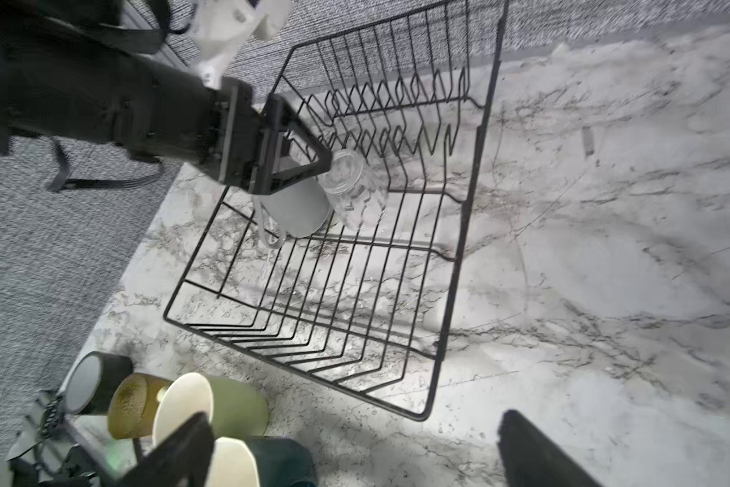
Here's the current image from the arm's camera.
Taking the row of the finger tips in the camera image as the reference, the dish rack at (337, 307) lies above it.
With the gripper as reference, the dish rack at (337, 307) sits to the left.
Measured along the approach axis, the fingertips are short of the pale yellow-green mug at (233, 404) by 16.9 cm.
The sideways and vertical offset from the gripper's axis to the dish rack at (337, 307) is 2.7 cm left and 14.8 cm down.
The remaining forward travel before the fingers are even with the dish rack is 27.8 cm.
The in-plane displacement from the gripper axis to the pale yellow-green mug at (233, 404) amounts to 13.7 cm left and 19.4 cm down.
